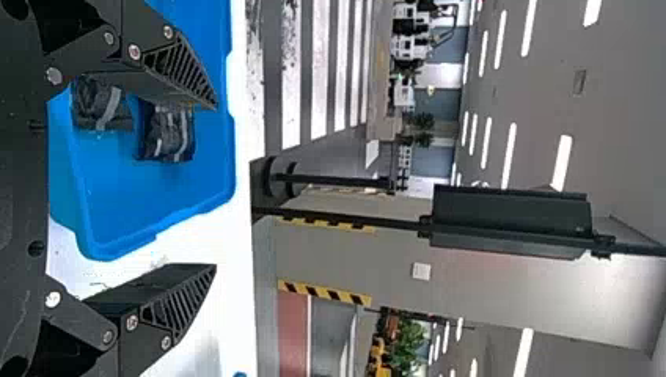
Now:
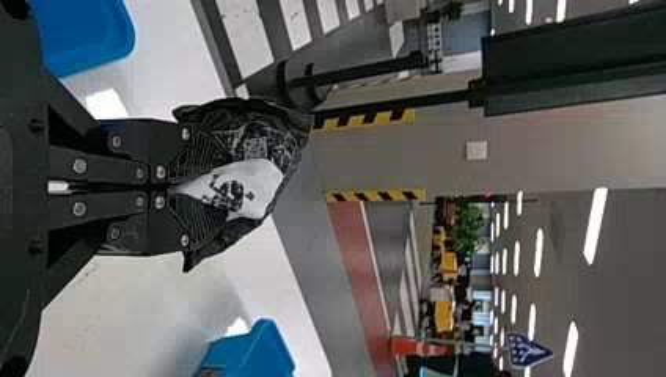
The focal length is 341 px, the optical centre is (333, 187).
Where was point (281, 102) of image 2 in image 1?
[262, 190]
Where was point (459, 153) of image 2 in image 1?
[406, 270]
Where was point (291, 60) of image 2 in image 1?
[278, 157]
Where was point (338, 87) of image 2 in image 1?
[312, 186]
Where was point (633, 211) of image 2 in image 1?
[553, 356]
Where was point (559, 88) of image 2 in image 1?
[488, 238]
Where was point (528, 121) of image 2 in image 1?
[467, 256]
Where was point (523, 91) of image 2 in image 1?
[460, 234]
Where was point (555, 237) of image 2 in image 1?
[488, 373]
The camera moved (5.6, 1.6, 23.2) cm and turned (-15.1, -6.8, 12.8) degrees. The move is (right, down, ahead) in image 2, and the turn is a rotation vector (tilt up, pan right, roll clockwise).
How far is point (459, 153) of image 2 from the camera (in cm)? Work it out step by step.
Match in image 1: (406, 270)
Lens distortion: small
Without the rotation = (406, 270) rotated by (15.1, 6.8, -12.8) degrees = (454, 158)
Parallax in x = 454 - 459 = -5 px, too small to triangulate
Depth ~ 229.9 cm
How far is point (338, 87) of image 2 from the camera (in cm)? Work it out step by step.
Match in image 1: (312, 186)
Lens distortion: small
Without the rotation = (312, 186) rotated by (15.1, 6.8, -12.8) degrees = (342, 95)
Parallax in y = 95 - 87 = 8 px, too small to triangulate
Depth ~ 325.0 cm
